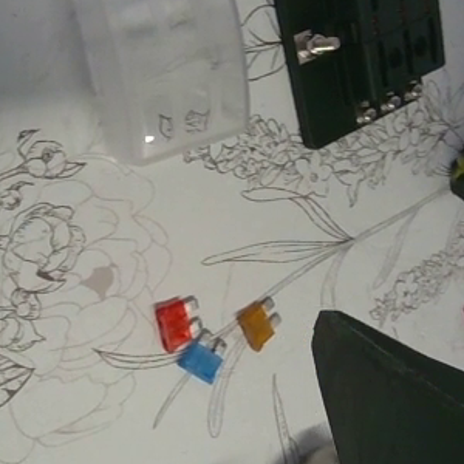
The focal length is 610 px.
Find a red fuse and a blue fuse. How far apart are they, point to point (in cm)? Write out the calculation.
Red fuse: at (178, 322), depth ≈ 24.5 cm
Blue fuse: at (201, 358), depth ≈ 25.5 cm
Offset in the image plane ≈ 1.9 cm
Depth offset = 25.5 − 24.5 = 1.0 cm
Straight-line distance = √(offset in the image plane² + depth offset²) = √(1.9² + 1.0²) = 2.1 cm
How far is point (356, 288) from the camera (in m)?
0.294
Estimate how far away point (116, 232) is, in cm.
22.6
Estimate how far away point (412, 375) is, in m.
0.098
